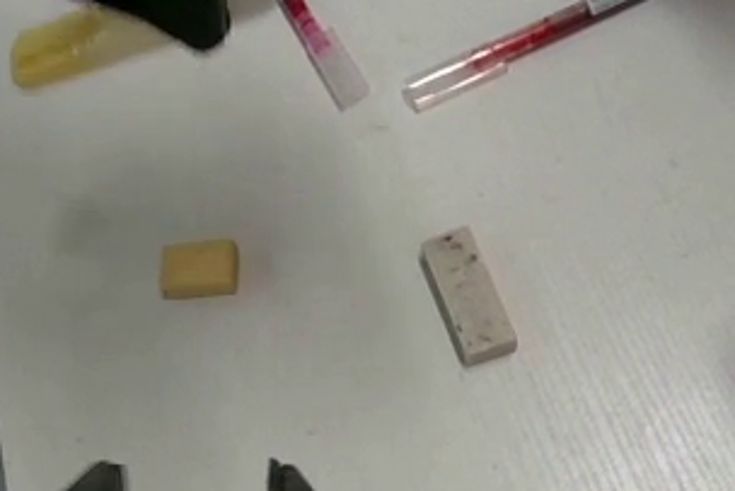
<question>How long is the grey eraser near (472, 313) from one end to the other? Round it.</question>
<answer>6 cm</answer>
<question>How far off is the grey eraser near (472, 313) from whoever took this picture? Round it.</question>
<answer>37 cm</answer>
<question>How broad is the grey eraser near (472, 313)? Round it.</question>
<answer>2 cm</answer>
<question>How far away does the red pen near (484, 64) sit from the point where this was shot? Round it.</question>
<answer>42 cm</answer>
